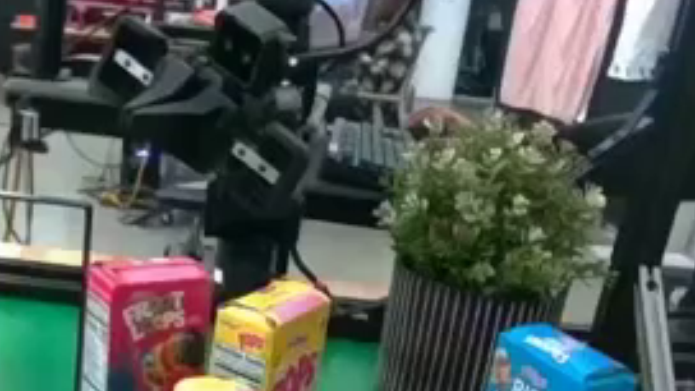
Along the camera's viewing axis, the point at x=453, y=341 is 24 inches out.
The depth offset of the point at x=256, y=24 relative to the point at x=576, y=353 is 6 inches.
The point at x=583, y=39 lies at roughly 198 inches from the camera.
In this photo, of the point at x=657, y=231 and the point at x=596, y=88, the one closer to the camera is the point at x=657, y=231.
